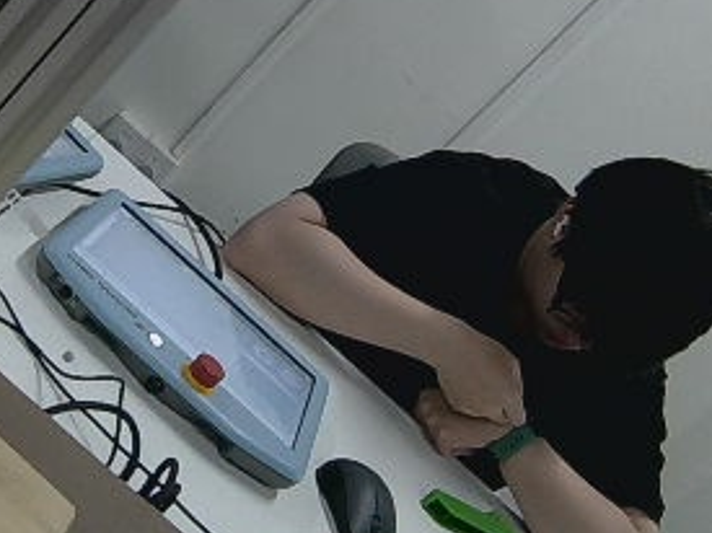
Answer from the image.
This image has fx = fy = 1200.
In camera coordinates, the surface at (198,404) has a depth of 99 cm.
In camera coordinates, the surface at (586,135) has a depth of 254 cm.
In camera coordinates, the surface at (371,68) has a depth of 252 cm.
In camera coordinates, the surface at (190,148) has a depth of 259 cm.
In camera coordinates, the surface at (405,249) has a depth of 137 cm.
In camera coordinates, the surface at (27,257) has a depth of 100 cm.
